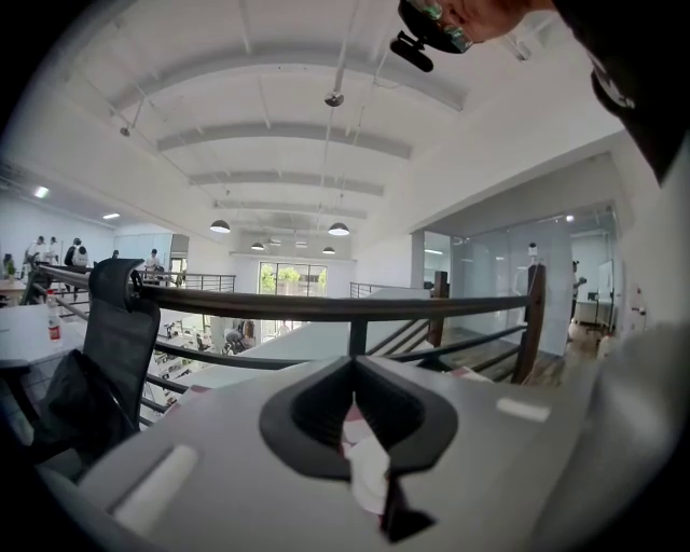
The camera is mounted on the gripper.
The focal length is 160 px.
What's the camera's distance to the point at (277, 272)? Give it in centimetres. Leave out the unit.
514.3
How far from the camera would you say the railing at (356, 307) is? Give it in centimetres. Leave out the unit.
52.5
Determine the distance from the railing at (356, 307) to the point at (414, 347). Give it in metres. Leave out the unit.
2.160
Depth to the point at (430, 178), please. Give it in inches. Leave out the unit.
91.6
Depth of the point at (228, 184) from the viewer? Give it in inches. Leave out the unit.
134.3
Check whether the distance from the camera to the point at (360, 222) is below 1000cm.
yes
